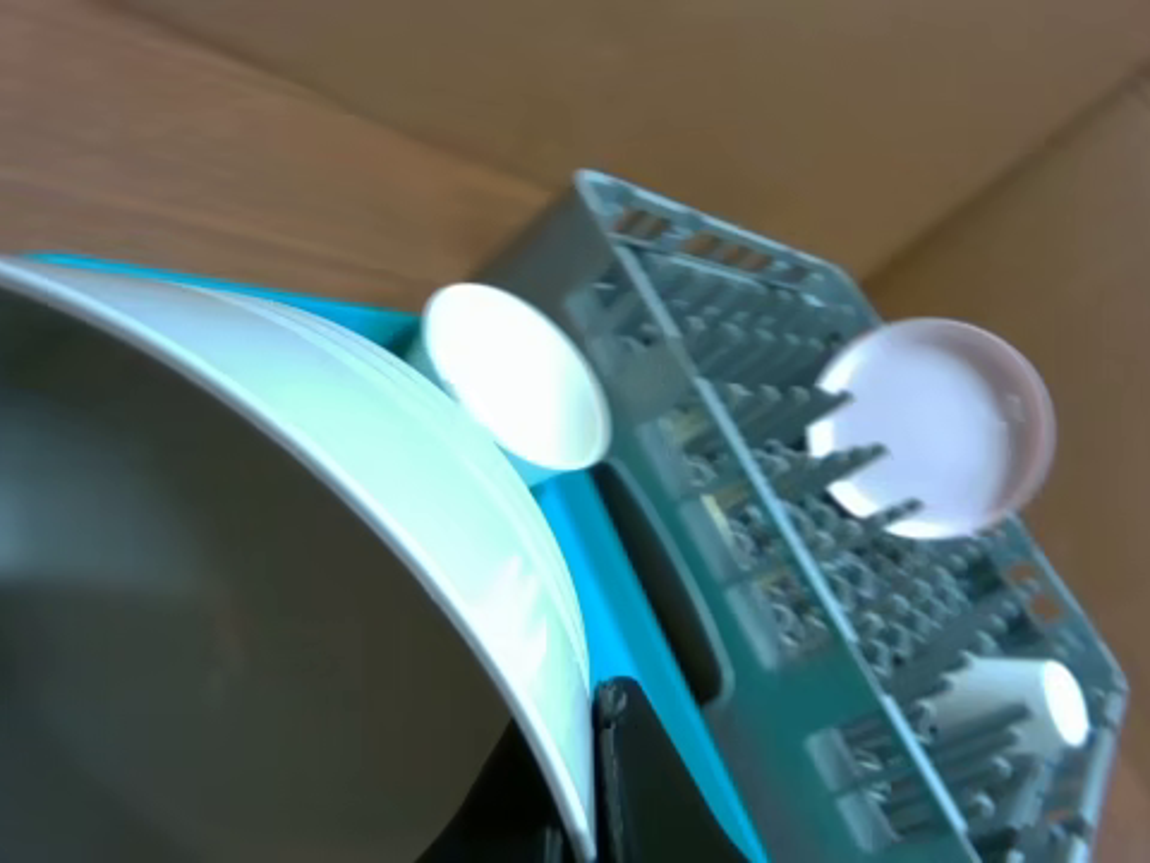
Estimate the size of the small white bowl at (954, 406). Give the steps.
Real size ≈ 18.4 cm
Edges: (931, 320), (931, 538)
Size in the image = 538 - 320 = 218 px
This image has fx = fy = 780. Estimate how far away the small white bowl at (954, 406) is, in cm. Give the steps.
Depth = focal length × real size / size in the image = 780 × 18.4 / 218 = 65.8 cm
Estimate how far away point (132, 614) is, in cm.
12.3
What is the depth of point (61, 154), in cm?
35.3
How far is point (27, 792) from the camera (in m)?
0.118
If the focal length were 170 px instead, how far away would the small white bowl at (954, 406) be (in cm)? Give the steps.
Depth = focal length × real size / size in the image = 170 × 18.4 / 218 = 14.3 cm
